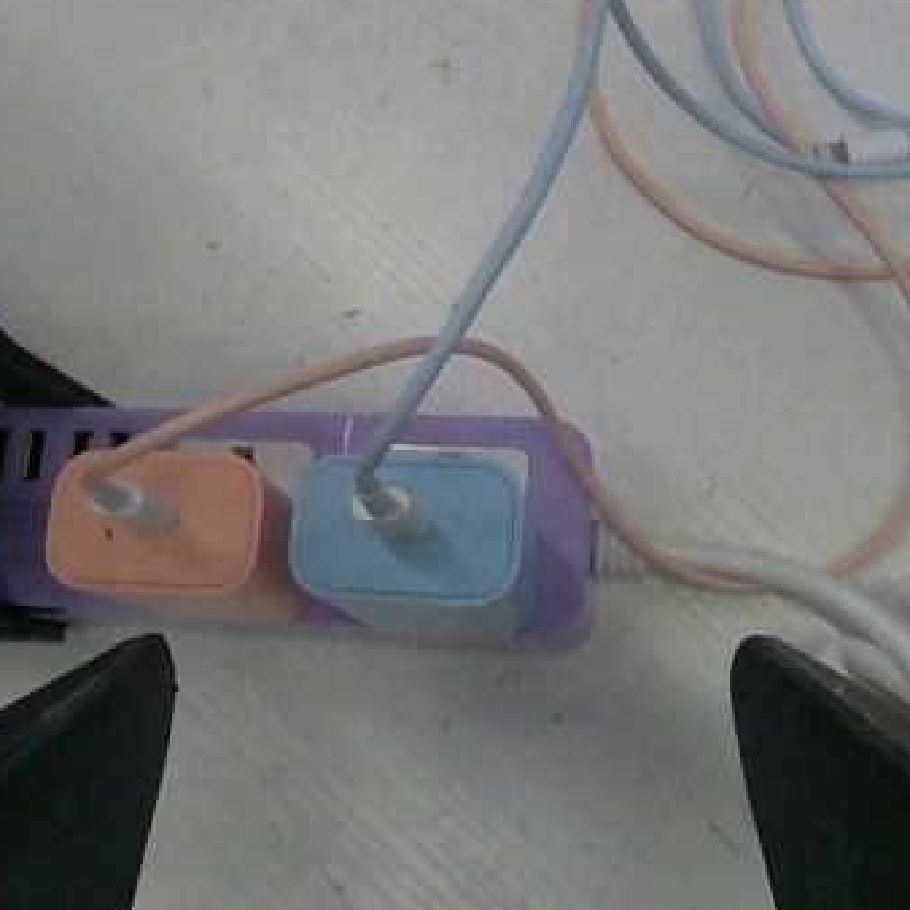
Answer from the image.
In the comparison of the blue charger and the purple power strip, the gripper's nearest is the blue charger.
